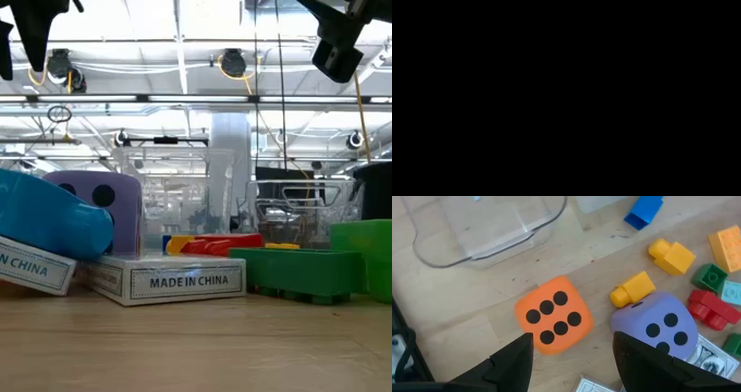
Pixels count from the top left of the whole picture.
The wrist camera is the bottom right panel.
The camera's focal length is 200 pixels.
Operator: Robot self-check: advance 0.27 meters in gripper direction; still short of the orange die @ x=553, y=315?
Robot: No
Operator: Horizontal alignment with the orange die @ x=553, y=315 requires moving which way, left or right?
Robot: left
